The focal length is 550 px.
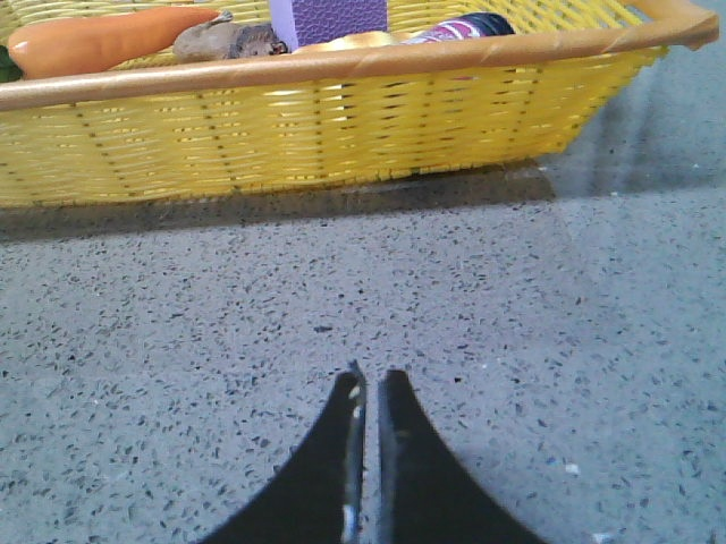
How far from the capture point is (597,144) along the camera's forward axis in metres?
0.29

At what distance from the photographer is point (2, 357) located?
19.3 centimetres

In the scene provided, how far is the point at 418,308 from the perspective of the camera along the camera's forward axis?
20.2cm

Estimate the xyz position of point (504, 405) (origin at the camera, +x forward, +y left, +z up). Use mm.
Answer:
(167, -41, -43)

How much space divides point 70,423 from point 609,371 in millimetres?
167

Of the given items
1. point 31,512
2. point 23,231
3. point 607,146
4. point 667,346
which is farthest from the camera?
point 607,146

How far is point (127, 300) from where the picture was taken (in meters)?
0.21

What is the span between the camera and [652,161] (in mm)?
275

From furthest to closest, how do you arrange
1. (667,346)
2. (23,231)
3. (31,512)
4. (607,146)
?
(607,146), (23,231), (667,346), (31,512)

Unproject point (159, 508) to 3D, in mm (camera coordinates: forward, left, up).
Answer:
(148, 55, -65)

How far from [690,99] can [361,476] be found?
1.098ft

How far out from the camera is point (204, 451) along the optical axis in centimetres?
16.0

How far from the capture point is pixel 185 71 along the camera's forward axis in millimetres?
193

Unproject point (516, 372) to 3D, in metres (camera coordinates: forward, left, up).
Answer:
(0.176, -0.047, -0.036)

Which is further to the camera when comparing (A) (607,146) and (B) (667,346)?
(A) (607,146)

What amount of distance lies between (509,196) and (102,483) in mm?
195

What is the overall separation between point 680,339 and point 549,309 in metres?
0.04

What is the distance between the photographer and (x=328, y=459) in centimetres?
8.0

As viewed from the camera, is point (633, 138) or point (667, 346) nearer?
point (667, 346)

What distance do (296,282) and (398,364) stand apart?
2.28 inches

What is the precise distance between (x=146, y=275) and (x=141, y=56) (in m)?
0.23

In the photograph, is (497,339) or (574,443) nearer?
(574,443)

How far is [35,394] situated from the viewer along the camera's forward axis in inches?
7.10
